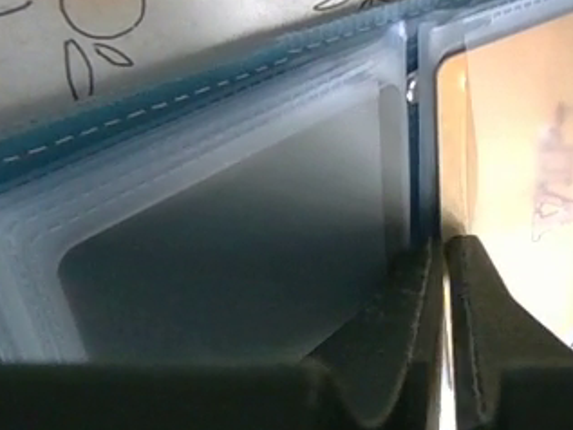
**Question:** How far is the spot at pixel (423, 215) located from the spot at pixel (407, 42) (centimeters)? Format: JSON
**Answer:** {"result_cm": 3.2}

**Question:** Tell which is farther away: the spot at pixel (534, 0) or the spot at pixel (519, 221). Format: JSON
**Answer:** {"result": "spot at pixel (519, 221)"}

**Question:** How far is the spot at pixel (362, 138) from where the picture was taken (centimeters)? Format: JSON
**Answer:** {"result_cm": 12.0}

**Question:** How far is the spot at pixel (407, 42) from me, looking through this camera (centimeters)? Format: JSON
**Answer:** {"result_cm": 11.9}

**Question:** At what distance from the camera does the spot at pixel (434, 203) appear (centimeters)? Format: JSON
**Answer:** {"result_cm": 13.5}

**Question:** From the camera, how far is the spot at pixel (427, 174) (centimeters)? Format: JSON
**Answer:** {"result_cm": 13.1}

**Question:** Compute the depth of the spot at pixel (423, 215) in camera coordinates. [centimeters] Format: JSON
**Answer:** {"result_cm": 13.5}

